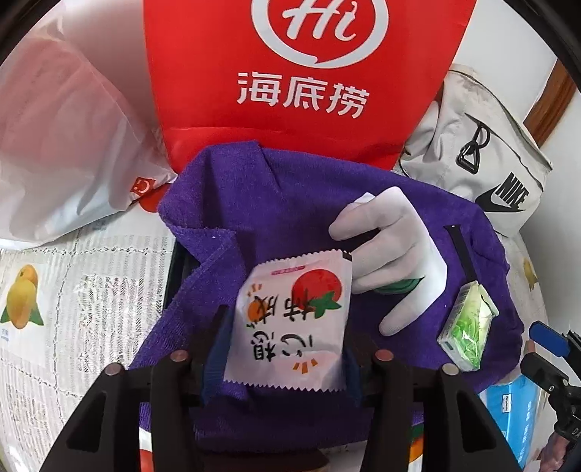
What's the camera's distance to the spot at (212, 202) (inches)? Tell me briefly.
Depth: 6.5 in.
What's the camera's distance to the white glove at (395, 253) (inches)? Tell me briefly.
Depth: 6.2 in.
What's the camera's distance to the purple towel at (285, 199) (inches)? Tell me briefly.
Depth: 7.4 in.
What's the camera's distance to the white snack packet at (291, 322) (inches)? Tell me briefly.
Depth: 3.8 in.
